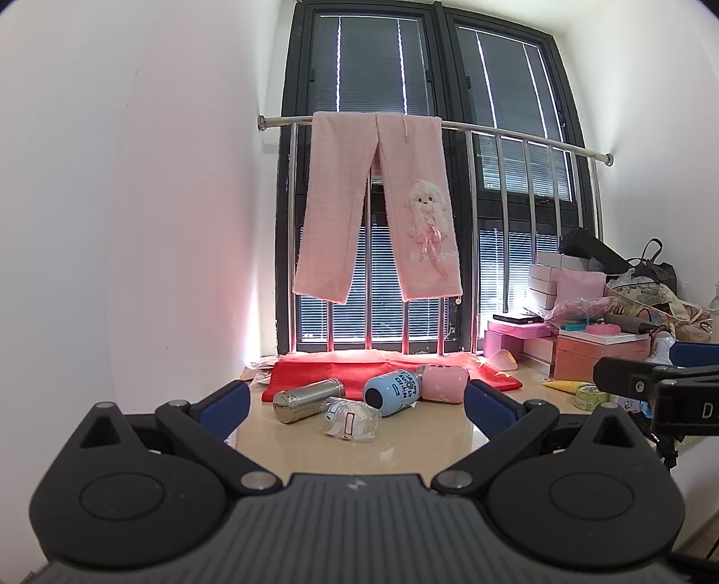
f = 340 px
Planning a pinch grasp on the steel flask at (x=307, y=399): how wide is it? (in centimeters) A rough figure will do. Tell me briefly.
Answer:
In reality, the steel flask at (x=307, y=399) is 6 centimeters wide.
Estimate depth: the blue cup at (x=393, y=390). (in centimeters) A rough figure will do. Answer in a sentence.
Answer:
The distance between the lens and the blue cup at (x=393, y=390) is 64 centimeters.
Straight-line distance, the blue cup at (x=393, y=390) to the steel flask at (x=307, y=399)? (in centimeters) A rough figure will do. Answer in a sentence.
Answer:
The direct distance between the blue cup at (x=393, y=390) and the steel flask at (x=307, y=399) works out to 17 centimeters.
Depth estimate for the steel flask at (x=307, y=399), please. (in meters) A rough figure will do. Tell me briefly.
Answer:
The steel flask at (x=307, y=399) sits 0.64 meters from the camera.
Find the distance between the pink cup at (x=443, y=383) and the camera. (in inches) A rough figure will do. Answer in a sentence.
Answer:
Along the camera's viewing axis, the pink cup at (x=443, y=383) is 27 inches out.
